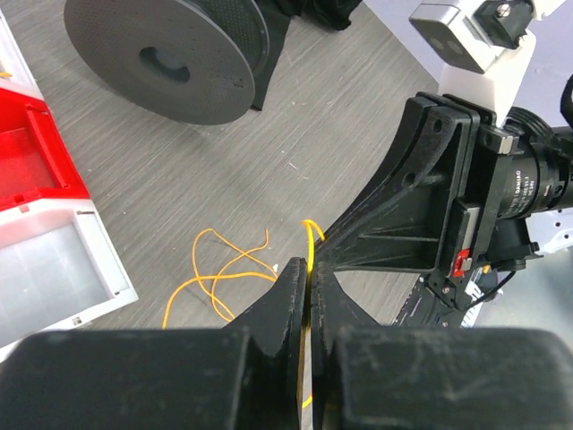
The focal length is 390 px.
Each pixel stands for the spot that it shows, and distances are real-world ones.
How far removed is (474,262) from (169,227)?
1.186 ft

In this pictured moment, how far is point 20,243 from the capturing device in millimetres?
420

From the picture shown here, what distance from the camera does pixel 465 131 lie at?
19.8cm

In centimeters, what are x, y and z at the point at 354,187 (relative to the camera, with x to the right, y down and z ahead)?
(10.7, -4.3, 60.5)

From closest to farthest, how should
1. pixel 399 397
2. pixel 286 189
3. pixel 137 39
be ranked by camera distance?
pixel 399 397
pixel 137 39
pixel 286 189

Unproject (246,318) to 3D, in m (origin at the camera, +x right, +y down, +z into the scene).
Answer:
(-0.009, 0.023, 0.087)

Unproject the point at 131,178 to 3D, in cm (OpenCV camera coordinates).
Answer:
(-18.8, -4.4, 48.3)

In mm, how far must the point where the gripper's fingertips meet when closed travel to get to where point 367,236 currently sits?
94

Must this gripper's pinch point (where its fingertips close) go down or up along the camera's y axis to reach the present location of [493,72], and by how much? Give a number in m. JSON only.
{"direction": "up", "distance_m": 0.093}

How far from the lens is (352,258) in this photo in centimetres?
24.2

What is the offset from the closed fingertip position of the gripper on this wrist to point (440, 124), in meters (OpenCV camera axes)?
(0.077, -0.068, 0.058)

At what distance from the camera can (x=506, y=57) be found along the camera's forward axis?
191 millimetres

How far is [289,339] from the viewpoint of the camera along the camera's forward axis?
72 millimetres

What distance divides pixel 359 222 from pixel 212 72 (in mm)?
267

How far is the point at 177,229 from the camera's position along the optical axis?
0.487 m

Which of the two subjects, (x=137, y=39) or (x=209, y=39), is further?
(x=137, y=39)

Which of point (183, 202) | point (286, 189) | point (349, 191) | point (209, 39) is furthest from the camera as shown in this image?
point (349, 191)

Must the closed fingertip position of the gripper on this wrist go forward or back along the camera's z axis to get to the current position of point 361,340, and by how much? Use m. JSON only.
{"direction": "back", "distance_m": 0.117}

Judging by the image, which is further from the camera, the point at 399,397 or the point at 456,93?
the point at 456,93

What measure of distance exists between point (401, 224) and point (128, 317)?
33.8cm

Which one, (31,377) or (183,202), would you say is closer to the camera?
(31,377)

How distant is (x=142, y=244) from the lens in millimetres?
467

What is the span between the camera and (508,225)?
1.685 ft

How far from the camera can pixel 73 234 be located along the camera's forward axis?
0.441m

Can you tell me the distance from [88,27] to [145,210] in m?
0.200

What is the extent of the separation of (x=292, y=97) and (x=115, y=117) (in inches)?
10.10

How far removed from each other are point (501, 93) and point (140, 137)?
1.397 ft
